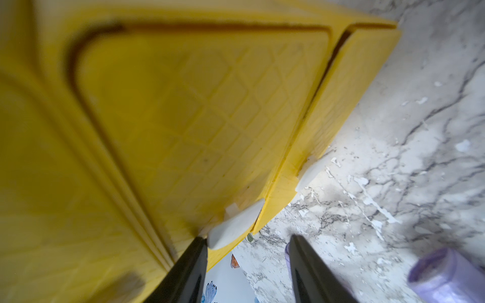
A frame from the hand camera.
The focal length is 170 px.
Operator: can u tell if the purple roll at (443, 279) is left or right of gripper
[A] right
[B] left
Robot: A
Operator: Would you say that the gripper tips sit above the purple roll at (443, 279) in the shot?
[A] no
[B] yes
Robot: B
